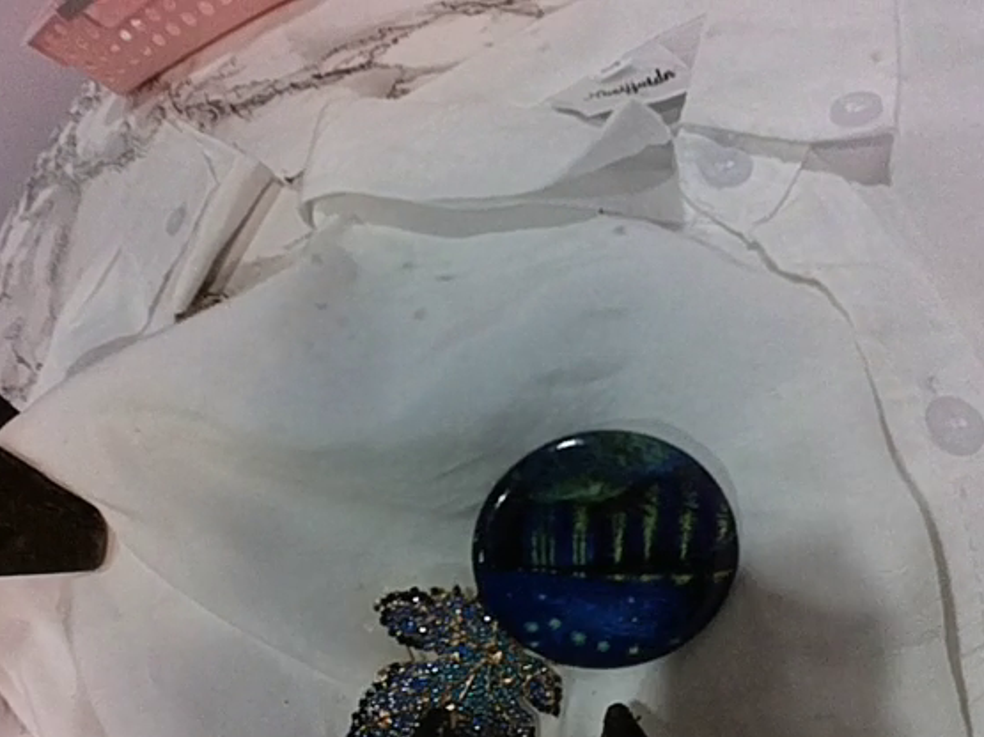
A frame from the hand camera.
In image terms, the vertical direction the round dark blue disc must move to reach the brooch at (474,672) is down.
Decreasing the gripper's distance from the round dark blue disc requires a lateral move to the right.
